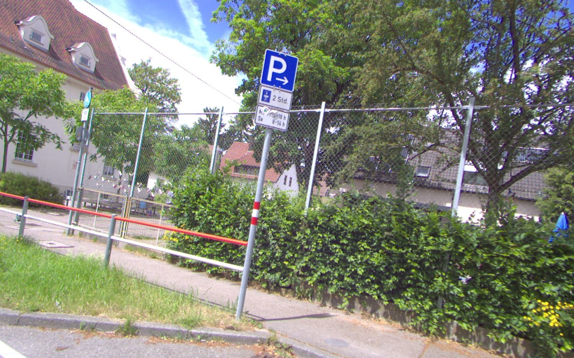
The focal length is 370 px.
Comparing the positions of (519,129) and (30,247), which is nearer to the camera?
(519,129)

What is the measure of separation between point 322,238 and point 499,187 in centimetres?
297

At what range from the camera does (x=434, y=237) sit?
5.42 m

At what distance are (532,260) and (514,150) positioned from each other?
2.53 meters

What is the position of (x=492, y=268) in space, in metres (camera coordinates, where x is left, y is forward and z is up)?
(-2.72, 4.97, -1.14)

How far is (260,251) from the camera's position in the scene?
21.5 ft

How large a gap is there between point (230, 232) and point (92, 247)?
12.2ft

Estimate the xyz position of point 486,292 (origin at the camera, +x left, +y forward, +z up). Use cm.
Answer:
(-259, 484, -142)

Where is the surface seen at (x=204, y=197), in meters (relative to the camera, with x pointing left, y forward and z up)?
(1.66, 7.40, -0.36)

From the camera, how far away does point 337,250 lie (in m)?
5.98

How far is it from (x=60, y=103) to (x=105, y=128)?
10.6 feet

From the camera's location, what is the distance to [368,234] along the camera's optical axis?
5.79 m

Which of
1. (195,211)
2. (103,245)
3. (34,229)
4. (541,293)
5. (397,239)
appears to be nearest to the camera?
(541,293)

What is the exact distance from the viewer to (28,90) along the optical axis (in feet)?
46.1

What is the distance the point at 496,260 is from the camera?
4.95m

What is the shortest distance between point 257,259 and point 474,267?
3.44 meters

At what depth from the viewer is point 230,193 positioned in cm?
694

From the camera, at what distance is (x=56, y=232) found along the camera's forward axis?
10097mm

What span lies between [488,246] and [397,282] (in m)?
1.30

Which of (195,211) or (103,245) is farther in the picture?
(103,245)

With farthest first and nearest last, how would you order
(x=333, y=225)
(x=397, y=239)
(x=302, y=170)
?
(x=302, y=170), (x=333, y=225), (x=397, y=239)

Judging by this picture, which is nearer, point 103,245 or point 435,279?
point 435,279

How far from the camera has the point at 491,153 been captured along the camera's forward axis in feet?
19.0
